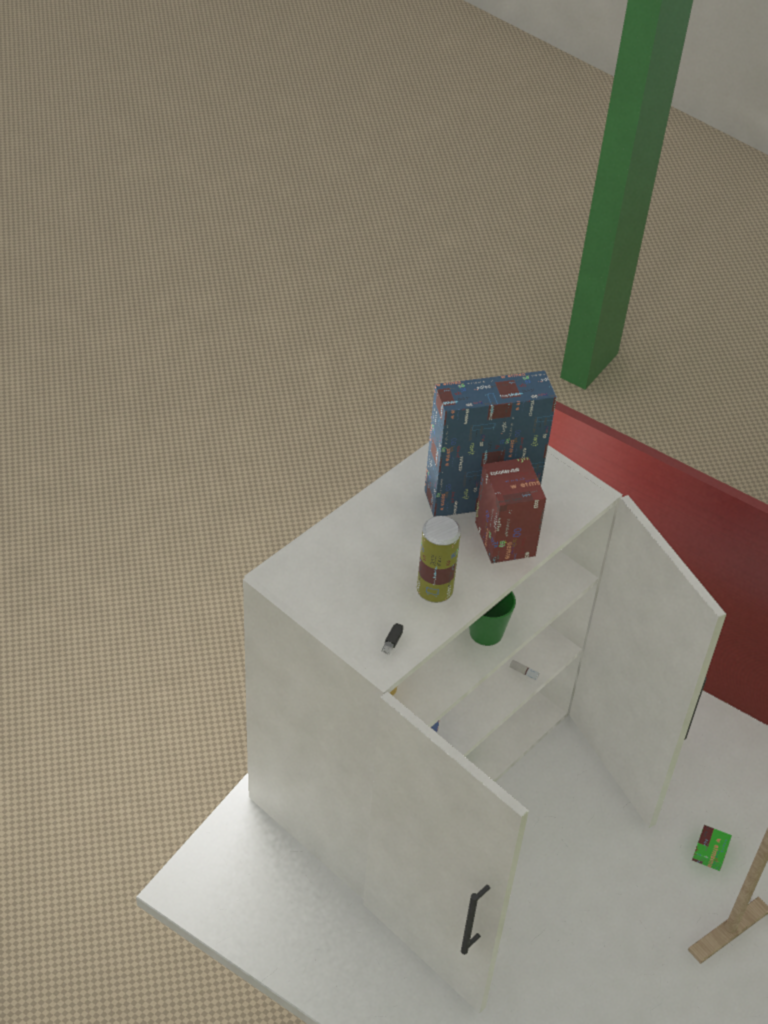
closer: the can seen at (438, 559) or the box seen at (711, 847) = The can
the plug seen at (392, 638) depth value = 2.20 metres
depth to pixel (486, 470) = 2.27 metres
